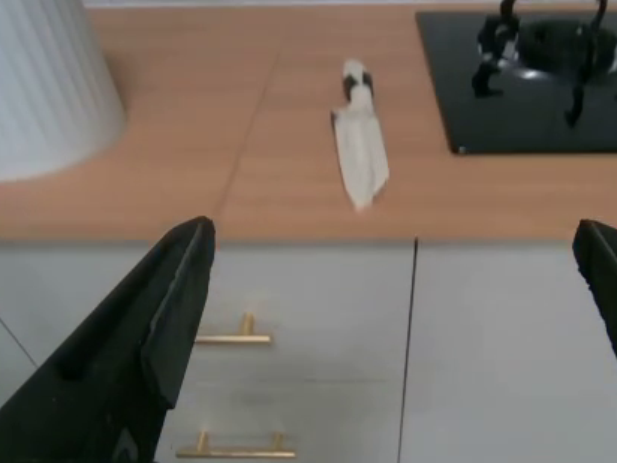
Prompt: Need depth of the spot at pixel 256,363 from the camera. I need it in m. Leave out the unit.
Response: 0.547

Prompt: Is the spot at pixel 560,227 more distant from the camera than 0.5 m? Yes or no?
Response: no

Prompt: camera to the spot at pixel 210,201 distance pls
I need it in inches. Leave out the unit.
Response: 15.6

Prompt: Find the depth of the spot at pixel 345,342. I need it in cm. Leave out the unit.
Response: 51.4

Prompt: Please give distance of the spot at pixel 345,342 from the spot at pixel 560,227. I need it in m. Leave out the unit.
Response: 0.250

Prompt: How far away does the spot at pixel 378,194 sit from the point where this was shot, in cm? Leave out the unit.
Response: 39.0

